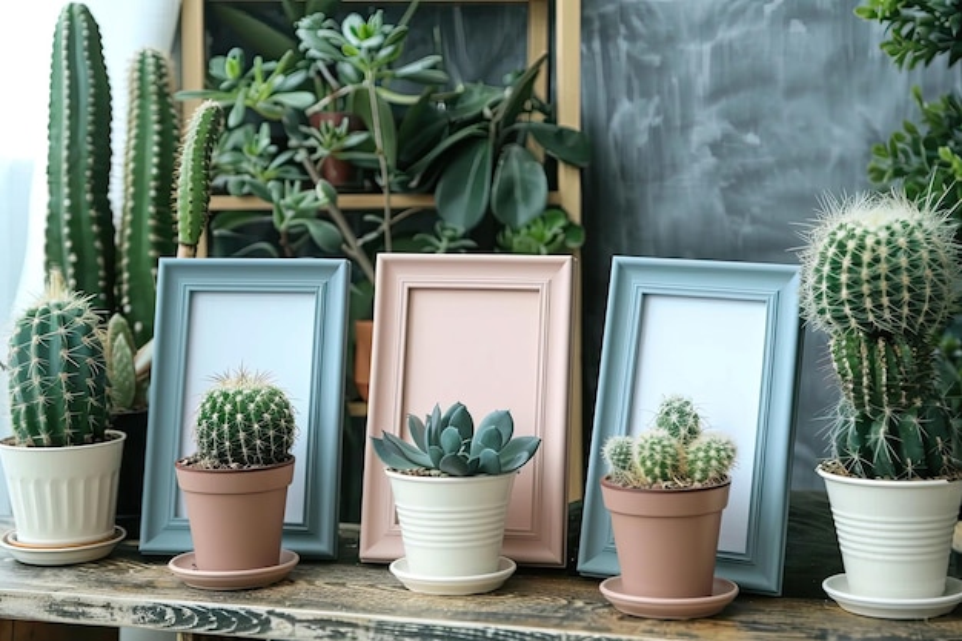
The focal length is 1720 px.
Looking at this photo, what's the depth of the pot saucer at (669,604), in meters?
1.174m
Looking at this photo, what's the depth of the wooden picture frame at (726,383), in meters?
1.270m
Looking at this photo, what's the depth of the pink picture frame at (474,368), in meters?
1.338m
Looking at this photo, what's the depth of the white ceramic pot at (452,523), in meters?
1.231m
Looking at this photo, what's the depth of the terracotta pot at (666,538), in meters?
1.173m
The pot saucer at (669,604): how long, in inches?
3.4in
